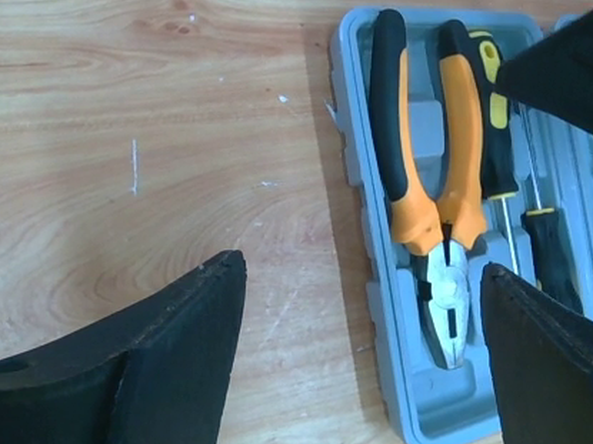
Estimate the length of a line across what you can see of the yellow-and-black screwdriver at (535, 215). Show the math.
Actual size: about 1.9 cm
Edge pixels: (522, 219), (557, 210)
Size in pixels = sqrt((557 - 522)^2 + (219 - 210)^2) = 36 px
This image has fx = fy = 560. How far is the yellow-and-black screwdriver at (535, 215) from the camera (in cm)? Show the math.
Depth = focal length * actual size / size in pixels = 560 * 1.9 / 36 = 29.6 cm
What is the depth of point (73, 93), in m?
0.21
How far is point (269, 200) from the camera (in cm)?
24.5
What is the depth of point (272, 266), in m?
0.24
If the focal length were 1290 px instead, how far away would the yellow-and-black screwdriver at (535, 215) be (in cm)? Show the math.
Depth = focal length * actual size / size in pixels = 1290 * 1.9 / 36 = 68.1 cm
